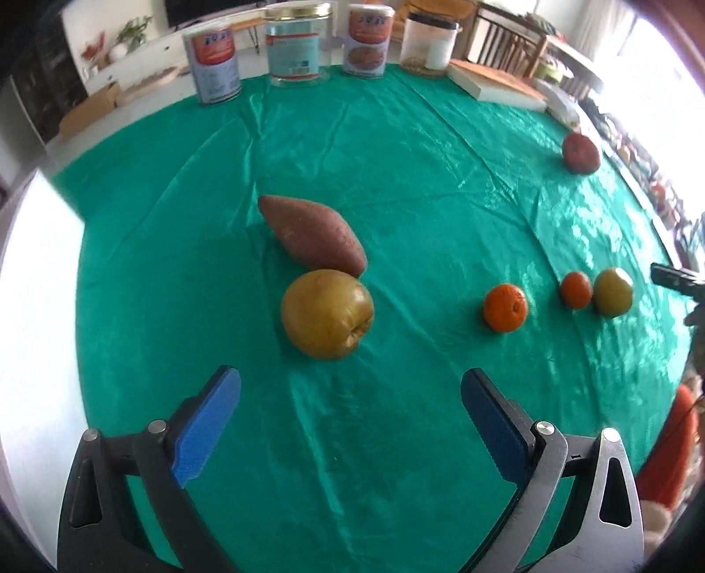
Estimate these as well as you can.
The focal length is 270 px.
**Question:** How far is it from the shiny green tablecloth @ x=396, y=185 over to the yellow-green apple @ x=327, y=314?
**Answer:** 144 mm.

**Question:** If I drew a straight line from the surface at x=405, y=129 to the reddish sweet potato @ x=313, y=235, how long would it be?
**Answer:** 191 mm.

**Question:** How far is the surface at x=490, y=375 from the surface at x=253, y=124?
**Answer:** 321 mm.

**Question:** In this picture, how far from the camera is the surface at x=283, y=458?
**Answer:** 132 mm.

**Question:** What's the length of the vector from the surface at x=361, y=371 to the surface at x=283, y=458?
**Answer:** 71 mm.

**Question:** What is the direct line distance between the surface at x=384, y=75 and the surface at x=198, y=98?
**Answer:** 272 mm.

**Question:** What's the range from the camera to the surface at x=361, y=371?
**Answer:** 156 mm.

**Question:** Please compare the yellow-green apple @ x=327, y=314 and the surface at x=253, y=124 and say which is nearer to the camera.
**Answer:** The yellow-green apple @ x=327, y=314.

